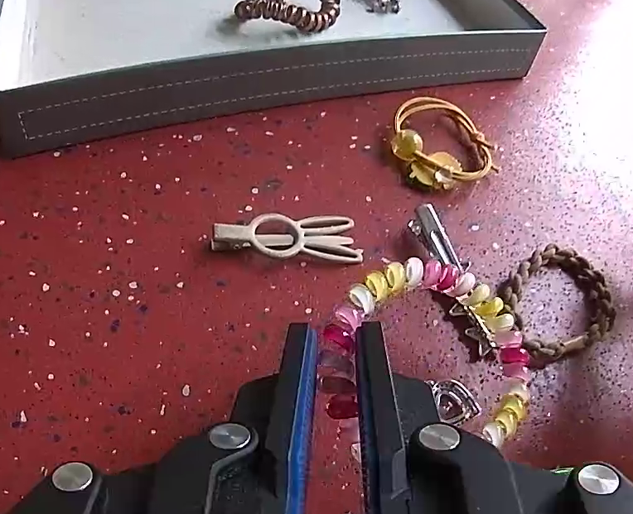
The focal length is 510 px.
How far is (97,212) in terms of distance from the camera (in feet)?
0.609

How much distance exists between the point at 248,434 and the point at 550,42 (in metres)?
0.349

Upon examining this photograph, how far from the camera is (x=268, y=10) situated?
238mm

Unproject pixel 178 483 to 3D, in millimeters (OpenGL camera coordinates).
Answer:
(-20, -33, -67)

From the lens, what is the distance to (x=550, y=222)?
0.718 feet

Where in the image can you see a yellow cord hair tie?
(440,146)

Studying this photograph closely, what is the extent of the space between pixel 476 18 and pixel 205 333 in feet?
0.871

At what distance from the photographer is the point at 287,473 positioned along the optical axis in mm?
73

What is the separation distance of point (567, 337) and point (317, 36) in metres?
0.197

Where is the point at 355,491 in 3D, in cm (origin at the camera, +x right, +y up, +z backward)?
(1.1, -7.2, -14.6)

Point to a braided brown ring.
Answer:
(568, 311)

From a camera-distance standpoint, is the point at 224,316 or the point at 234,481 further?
the point at 224,316

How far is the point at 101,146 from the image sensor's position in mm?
203

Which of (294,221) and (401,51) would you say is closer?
(294,221)

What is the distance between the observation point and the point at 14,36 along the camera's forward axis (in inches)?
8.71

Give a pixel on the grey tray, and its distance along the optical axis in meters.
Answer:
(249, 96), 0.217 meters

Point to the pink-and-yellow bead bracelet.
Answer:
(440, 295)

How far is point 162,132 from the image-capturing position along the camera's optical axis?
0.212 metres

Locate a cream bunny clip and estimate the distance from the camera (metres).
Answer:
[287,237], 0.187 metres

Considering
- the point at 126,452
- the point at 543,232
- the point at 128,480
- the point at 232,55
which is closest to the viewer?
the point at 128,480

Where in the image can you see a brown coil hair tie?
(287, 13)

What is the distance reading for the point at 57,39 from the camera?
0.235 meters

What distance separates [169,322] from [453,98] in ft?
0.610
